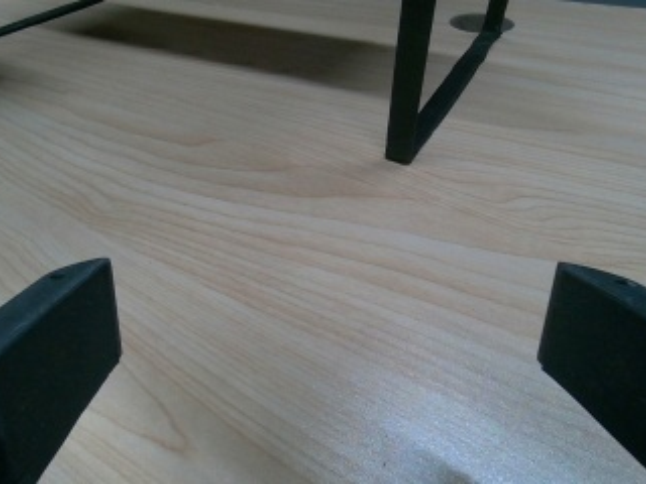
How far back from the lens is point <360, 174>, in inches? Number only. 8.6
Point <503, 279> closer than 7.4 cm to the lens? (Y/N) N
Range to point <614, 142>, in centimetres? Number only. 24.4
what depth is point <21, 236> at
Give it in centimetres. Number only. 18.3
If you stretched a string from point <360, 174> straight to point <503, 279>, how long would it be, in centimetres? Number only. 8.4
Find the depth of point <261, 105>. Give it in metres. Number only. 0.273
